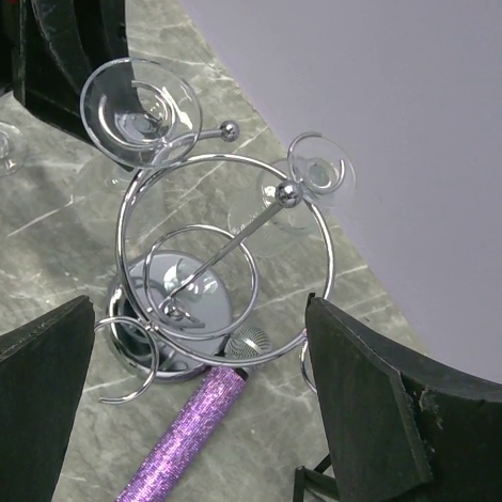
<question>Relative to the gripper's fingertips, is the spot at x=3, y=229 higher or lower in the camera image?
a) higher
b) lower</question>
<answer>a</answer>
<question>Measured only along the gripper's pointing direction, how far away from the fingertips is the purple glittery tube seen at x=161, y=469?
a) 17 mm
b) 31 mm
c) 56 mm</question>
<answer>a</answer>
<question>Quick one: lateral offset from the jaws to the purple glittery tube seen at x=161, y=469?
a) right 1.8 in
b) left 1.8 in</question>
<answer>b</answer>
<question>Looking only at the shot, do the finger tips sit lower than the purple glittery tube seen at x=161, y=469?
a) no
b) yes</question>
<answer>a</answer>
